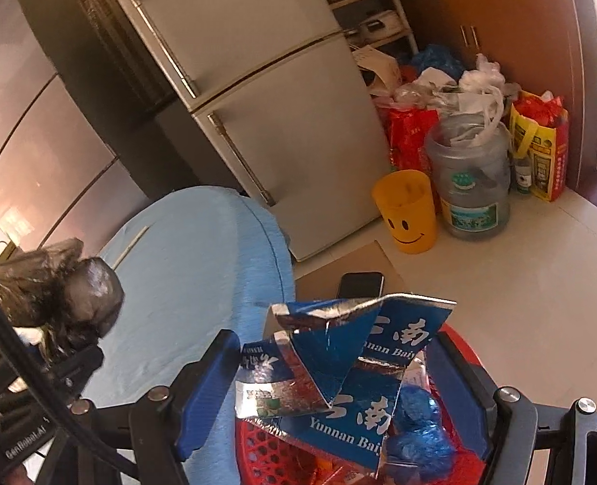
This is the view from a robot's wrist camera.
farther item, the flattened blue foil-lined carton at pixel (363,424) vs the phone at pixel (360,284) = the phone
farther item, the point at (397,139) vs the grey fridge at pixel (252,81) = the point at (397,139)
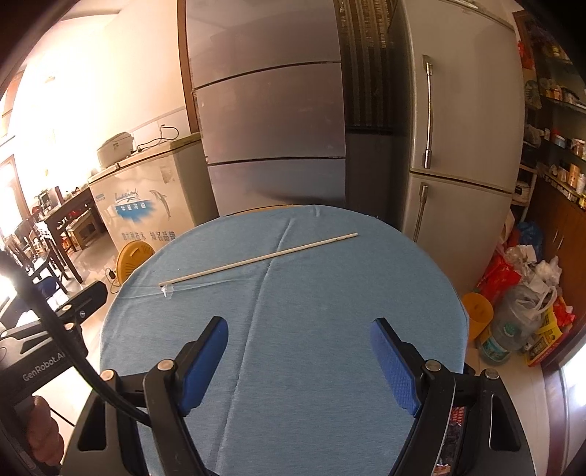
farther item, the scrap at pixel (167,290) vs the cloth at pixel (293,329) = the scrap
farther item, the point at (260,202) vs the stick at pixel (256,259) = the point at (260,202)
